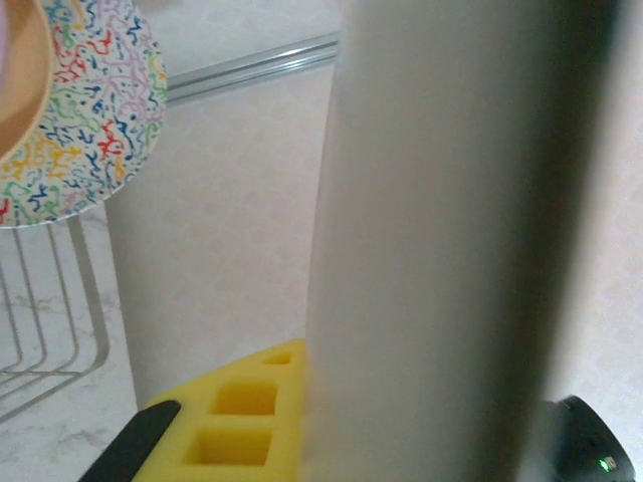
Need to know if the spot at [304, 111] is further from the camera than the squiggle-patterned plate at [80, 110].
Yes.
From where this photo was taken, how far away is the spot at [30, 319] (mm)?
446 millimetres.
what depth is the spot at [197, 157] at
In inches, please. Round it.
27 inches.
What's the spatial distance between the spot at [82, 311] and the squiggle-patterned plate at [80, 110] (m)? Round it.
0.30 metres.
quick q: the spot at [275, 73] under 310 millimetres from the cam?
No.
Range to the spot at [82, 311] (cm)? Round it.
53 centimetres.
